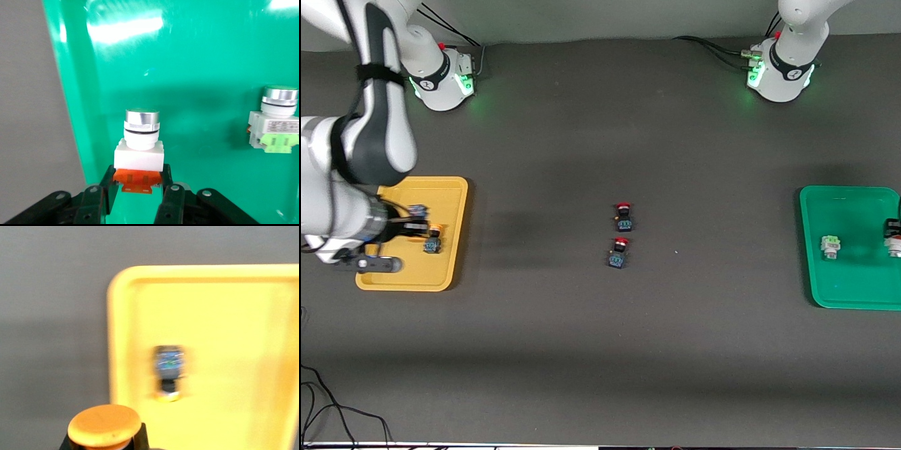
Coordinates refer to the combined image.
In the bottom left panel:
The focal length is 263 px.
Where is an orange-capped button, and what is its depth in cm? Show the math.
Location: (103, 427)
Opposite edges: (68, 426), (140, 426)
Size in the image = 140 - 68 = 72 px
Physical size ≈ 3.8 cm
Distance from the camera = focal length · physical size / size in the image = 263 · 3.8 / 72 = 13.9 cm
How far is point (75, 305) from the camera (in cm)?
35.8
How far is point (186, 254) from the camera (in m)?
0.331
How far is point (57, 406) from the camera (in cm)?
41.3
